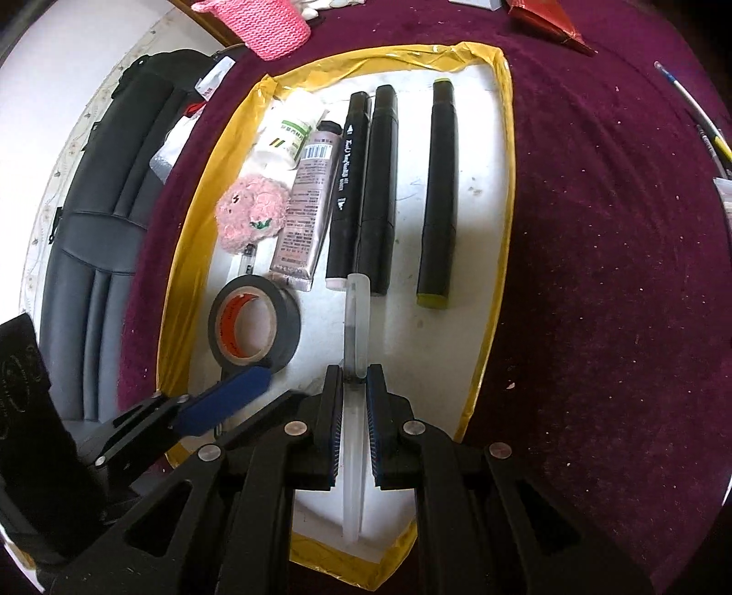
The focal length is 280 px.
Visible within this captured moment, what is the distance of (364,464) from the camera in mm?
118

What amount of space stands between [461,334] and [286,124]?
167mm

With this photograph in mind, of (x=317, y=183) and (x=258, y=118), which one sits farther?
(x=258, y=118)

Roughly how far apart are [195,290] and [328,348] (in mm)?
107

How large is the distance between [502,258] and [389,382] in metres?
0.076

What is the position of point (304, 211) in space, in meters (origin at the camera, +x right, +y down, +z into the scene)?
(-0.028, -0.053, 0.160)

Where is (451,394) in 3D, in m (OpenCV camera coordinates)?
(0.044, 0.041, 0.116)

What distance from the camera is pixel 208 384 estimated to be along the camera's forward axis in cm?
18.3

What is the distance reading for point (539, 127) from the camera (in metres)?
0.121

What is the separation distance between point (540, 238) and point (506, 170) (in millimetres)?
38

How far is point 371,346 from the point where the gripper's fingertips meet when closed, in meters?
0.018

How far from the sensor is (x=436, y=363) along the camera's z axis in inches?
4.77

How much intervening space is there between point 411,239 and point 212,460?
124mm

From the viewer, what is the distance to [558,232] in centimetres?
11.3

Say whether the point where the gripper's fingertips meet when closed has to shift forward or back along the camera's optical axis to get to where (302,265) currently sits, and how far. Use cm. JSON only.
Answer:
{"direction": "forward", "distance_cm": 3.1}

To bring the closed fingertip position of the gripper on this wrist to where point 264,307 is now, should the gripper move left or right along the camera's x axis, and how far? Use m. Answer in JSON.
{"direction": "left", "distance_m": 0.054}

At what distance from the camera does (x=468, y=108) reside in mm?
128

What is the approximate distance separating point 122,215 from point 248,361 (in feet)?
3.353

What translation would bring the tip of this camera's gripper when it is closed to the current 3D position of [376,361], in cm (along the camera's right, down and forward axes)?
(1.1, -0.8, 0.4)

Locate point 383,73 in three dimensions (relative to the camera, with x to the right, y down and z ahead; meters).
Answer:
(0.020, -0.150, 0.140)

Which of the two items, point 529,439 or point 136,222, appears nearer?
point 529,439

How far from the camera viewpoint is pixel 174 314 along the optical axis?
0.167m

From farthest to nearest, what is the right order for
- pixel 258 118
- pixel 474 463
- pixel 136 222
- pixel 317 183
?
pixel 136 222 → pixel 258 118 → pixel 317 183 → pixel 474 463

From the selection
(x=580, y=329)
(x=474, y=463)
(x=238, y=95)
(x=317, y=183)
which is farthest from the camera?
(x=238, y=95)

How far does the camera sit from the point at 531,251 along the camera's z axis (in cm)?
11.9

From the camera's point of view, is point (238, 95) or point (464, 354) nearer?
point (464, 354)

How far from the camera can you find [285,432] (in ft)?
0.245
